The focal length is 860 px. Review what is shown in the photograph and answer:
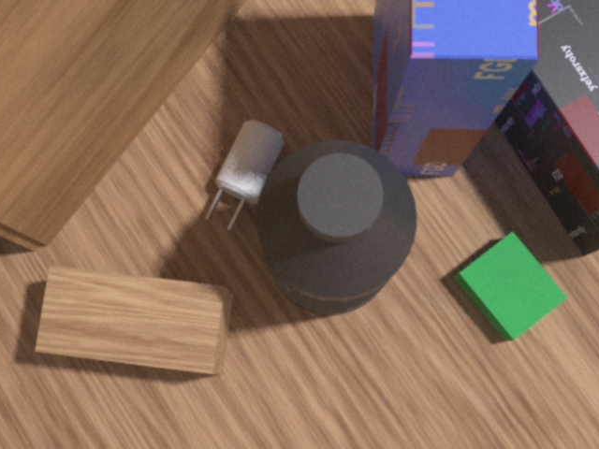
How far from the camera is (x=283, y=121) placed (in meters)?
0.46

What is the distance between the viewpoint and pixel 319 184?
0.988ft

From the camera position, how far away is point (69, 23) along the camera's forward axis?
1.045ft

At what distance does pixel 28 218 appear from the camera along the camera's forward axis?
15.85 inches

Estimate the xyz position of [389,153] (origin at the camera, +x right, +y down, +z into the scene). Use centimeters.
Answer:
(4.3, -3.4, 40.9)

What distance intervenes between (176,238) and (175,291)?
0.185 ft

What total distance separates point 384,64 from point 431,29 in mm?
104

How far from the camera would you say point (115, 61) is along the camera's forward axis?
0.38 m

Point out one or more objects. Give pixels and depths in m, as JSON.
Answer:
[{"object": "bottle", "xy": [335, 224], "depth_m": 0.299}, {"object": "charger", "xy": [247, 165], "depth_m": 0.432}, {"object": "box", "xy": [445, 76], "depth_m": 0.302}]

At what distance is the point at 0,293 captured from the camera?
44.5 centimetres

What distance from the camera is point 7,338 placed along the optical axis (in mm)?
441

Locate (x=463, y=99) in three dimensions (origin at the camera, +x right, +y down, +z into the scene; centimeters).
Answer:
(6.2, -4.7, 32.7)

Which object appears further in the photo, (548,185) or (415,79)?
(548,185)

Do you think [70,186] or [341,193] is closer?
[341,193]

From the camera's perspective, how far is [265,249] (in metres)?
0.34

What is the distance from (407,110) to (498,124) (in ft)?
0.42

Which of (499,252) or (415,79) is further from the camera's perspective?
(499,252)

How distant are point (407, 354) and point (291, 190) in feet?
0.49
